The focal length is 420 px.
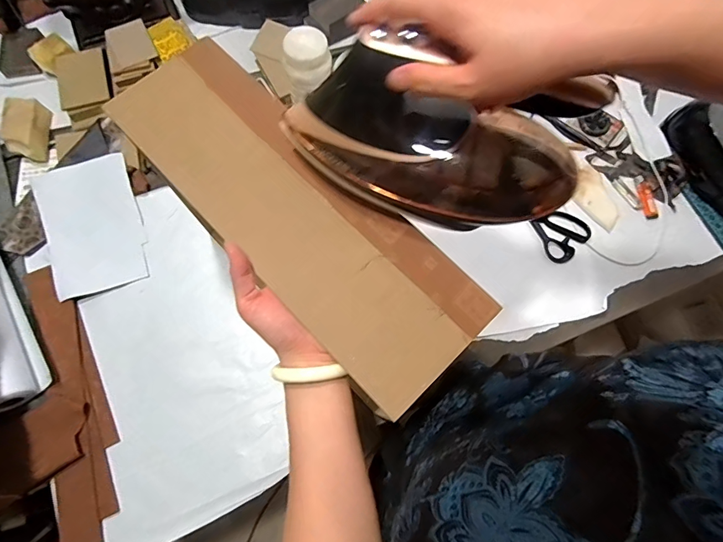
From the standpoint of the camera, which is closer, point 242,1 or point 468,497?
point 468,497

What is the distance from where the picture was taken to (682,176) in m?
0.792

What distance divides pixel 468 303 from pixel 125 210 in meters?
0.668

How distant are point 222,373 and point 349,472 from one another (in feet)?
1.334

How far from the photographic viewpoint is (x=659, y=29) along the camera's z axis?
0.222 meters

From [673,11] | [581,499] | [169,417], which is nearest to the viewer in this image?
[581,499]

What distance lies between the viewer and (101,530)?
0.605 m

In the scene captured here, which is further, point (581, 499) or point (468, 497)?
point (468, 497)

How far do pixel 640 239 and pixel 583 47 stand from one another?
0.663 meters

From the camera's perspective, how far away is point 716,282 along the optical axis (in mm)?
1042

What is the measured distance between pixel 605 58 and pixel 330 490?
348 mm

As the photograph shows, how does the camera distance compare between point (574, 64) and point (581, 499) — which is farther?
point (574, 64)

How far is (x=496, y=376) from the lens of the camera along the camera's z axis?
42.5 centimetres

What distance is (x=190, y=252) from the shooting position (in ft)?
2.429

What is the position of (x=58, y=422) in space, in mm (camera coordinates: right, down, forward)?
(-454, 228, 626)

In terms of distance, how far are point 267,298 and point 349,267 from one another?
0.260 feet

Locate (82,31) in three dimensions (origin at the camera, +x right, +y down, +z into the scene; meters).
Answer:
(-0.543, -0.467, 0.812)

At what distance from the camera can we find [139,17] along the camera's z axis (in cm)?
80.1

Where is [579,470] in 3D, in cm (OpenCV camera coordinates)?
(11.0, 10.1, 21.1)

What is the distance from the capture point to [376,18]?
0.935ft

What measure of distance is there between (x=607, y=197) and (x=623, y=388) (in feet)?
2.147

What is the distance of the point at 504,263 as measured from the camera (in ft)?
2.389

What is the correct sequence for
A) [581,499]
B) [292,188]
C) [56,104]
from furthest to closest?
[56,104] > [292,188] > [581,499]
